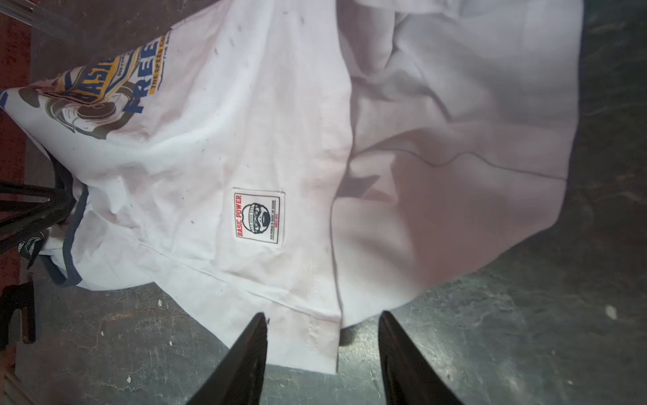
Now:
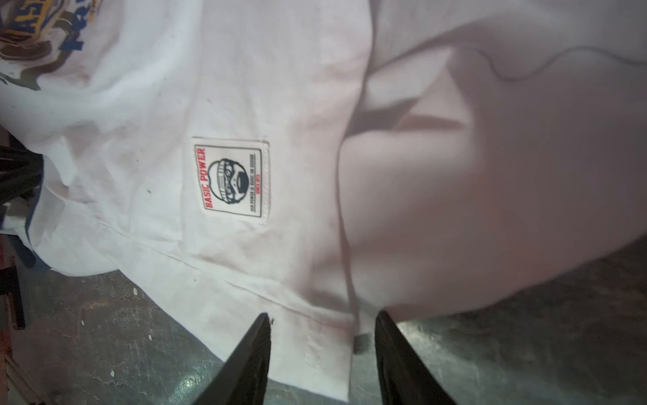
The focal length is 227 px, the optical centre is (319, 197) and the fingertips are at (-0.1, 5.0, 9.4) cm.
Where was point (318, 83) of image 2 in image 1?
[320, 159]
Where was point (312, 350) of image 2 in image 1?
[311, 338]
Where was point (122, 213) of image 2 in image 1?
[166, 237]
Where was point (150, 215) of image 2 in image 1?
[190, 239]
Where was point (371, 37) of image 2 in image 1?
[352, 139]
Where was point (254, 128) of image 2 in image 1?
[276, 183]
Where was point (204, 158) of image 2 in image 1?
[240, 202]
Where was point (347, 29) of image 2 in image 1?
[338, 131]
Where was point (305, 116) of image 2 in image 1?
[310, 179]
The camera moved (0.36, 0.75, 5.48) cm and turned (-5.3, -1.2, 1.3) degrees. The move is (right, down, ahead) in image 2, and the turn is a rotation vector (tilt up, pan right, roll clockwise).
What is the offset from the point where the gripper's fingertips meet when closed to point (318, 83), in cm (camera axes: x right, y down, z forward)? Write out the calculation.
Same point in image 1: (320, 159)
Lens distortion: small, but non-square pixels can throw off triangulation
Depth by eye ≈ 9.5 cm
Right of the camera ≈ 0.0 cm
Down from the camera ≈ -4.5 cm
Offset = (right, down, depth) − fingertips = (0.0, -4.5, 9.5) − (-0.1, 5.0, 9.4) = (0.1, -9.5, 0.1) cm
Would closing now pinch that exact spot? no
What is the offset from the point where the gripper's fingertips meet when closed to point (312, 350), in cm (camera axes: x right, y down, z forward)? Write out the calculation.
Same point in image 1: (311, 338)
Lens distortion: small
Corrected for the turn = (311, 338) rotated by (5.3, 1.2, -1.3) degrees = (319, 310)
Disparity in y = 310 − 350 = -40 px
Pixels from centre = 310 − 197 = 113 px
Depth = (focal length × move down − pixels from centre × move ahead) ÷ disparity = (227 × 0.75 − 113 × 5.48) ÷ (-40) = (170.25 − 619.24) ÷ (-40) = -448.99 ÷ (-40) = 11.2 cm
Right of the camera ≈ -0.3 cm
Down from the camera ≈ 7.1 cm
Offset = (right, down, depth) − fingertips = (-0.3, 7.1, 11.2) − (-0.1, 5.0, 9.4) = (-0.2, 2.1, 1.8) cm
Would closing now pinch that exact spot? no
